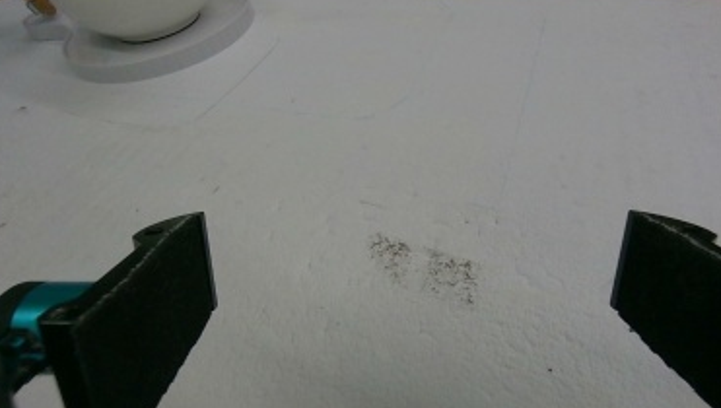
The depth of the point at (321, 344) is 6.4 inches.
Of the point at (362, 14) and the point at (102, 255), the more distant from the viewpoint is the point at (362, 14).
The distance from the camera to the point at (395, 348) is 6.2 inches.
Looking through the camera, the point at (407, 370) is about 6.0 inches away.
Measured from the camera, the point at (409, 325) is 6.4 inches away.
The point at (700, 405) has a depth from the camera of 5.1 inches.
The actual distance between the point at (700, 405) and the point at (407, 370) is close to 3.7 inches.
